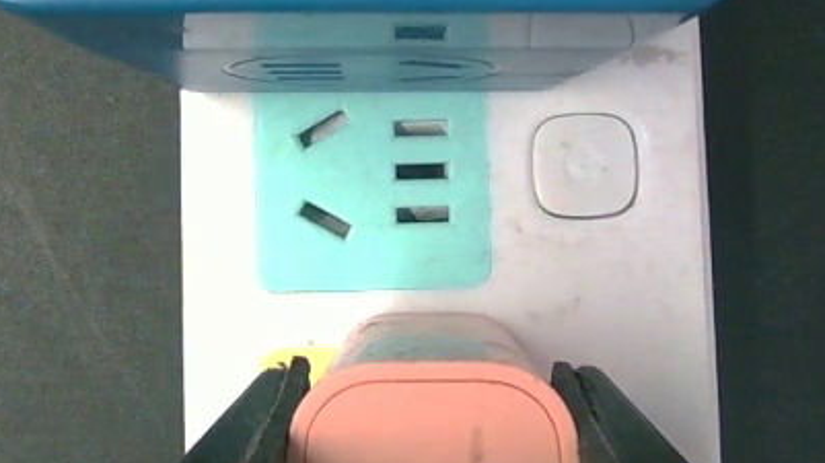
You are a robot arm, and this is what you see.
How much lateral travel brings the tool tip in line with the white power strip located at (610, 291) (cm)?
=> Best guess: 2.6 cm to the right.
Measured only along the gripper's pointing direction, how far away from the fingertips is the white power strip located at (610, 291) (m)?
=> That'd be 0.024 m.
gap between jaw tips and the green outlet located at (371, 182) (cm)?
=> I'd put it at 3.4 cm.
